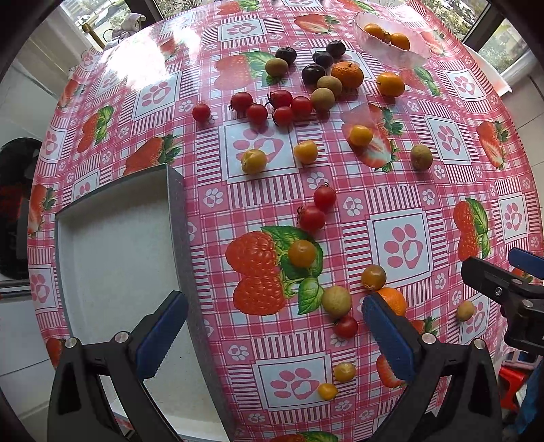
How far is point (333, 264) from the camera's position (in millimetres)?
181

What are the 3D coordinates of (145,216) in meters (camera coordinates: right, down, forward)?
(-0.133, -0.017, 0.189)

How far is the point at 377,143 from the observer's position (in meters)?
0.188

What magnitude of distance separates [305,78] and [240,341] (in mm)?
285

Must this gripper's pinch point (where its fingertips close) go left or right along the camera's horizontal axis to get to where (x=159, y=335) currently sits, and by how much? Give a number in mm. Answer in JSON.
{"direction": "left", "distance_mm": 48}

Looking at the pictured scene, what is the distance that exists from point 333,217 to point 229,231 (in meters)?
0.094

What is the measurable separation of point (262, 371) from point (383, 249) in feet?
0.548

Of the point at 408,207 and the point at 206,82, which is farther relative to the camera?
the point at 206,82

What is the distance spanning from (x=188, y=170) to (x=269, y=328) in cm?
17.2

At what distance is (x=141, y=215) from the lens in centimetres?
18.9

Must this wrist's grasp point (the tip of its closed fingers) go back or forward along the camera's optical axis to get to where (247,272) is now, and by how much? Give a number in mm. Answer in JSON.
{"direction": "forward", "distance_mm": 53}

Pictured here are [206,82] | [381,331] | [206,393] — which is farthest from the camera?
[206,82]

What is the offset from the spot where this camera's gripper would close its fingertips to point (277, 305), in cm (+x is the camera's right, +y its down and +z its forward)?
(0.4, 3.0, 4.9)

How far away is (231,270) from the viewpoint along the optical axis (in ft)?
0.602

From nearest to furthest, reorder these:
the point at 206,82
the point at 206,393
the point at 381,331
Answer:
the point at 381,331
the point at 206,393
the point at 206,82

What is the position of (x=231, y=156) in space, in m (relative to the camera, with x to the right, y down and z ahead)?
(-0.041, -0.074, 0.194)

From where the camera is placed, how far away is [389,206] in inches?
7.14

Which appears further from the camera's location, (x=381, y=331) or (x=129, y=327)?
(x=129, y=327)

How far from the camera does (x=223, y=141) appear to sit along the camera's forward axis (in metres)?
0.196

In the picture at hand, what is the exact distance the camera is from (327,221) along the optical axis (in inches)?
7.27

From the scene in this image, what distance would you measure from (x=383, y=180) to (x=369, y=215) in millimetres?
40

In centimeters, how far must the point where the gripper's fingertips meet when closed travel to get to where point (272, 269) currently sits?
5.2

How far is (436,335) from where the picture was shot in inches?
6.56

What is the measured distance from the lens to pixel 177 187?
0.171 m

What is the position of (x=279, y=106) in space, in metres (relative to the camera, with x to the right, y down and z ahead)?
(0.005, -0.125, 0.184)

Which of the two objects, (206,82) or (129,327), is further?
(206,82)

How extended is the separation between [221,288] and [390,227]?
0.169m
